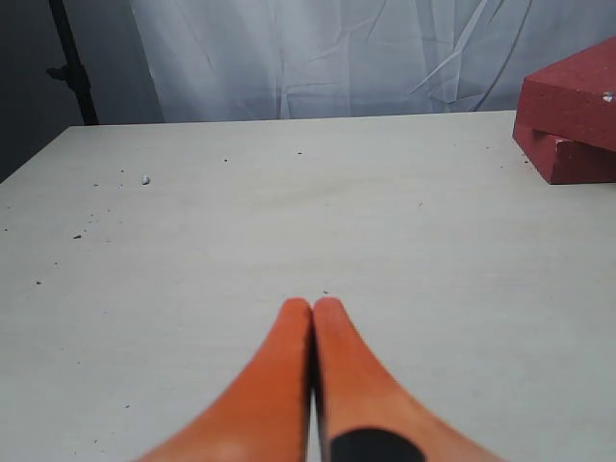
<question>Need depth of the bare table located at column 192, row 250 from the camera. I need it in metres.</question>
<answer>approx. 0.435 m</answer>
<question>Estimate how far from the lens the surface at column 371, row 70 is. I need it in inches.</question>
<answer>approx. 26.3 in</answer>
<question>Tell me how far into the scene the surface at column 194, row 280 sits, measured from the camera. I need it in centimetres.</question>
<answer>approx. 39.9 cm</answer>
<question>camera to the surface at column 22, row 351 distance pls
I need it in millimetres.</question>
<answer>approx. 347 mm</answer>
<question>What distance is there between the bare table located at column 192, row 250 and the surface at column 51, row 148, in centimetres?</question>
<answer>approx. 35.0 cm</answer>
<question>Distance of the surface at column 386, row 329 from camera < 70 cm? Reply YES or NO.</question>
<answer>YES</answer>
